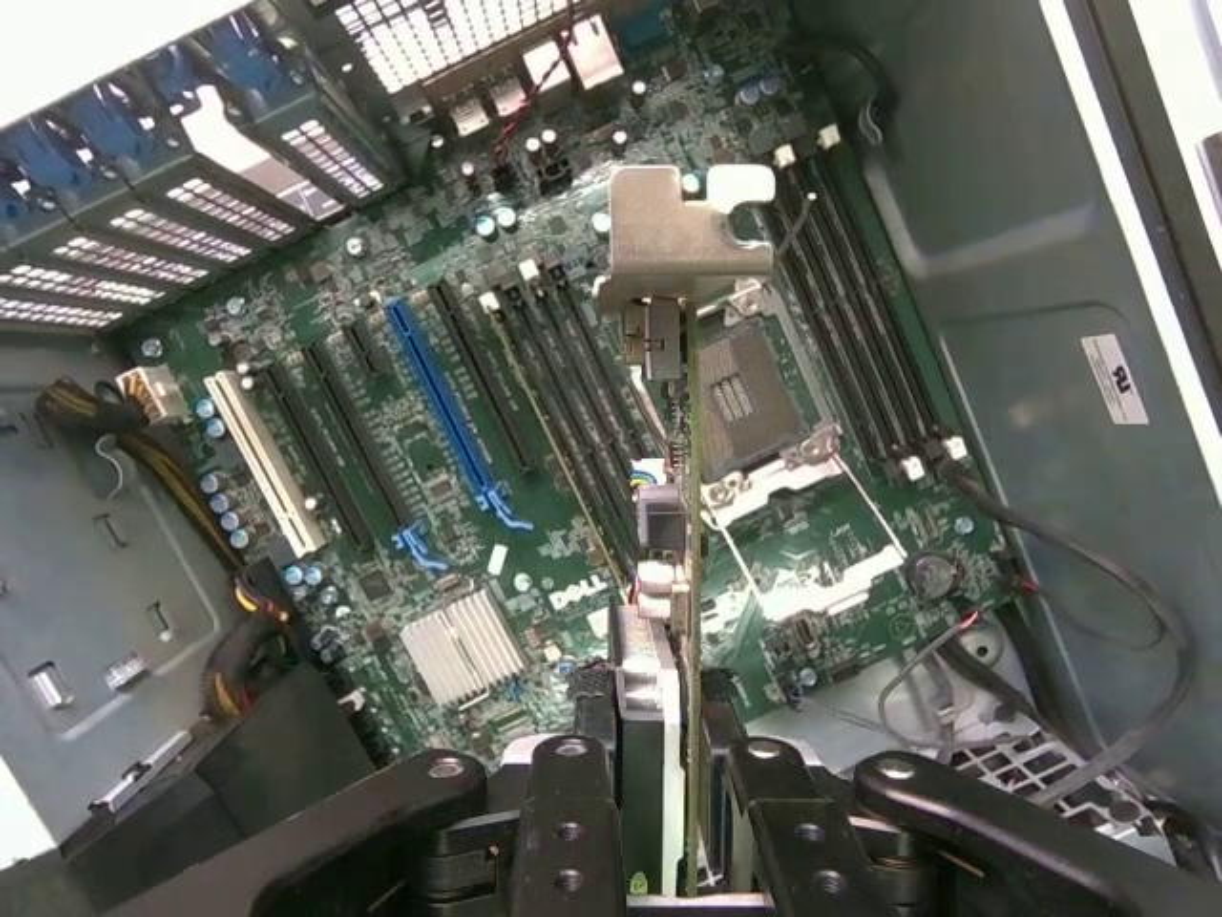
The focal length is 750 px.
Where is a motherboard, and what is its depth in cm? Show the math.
Location: (422, 428)
Opposite edges: (284, 586), (899, 268)
Size in pixels = √((899 - 284)² + (586 - 268)²) = 692 px
Physical size ≈ 30.7 cm
Distance = focal length · physical size / size in pixels = 750 · 30.7 / 692 = 33.3 cm
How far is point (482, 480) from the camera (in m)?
0.332
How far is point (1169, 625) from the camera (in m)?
0.252
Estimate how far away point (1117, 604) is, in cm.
28.1
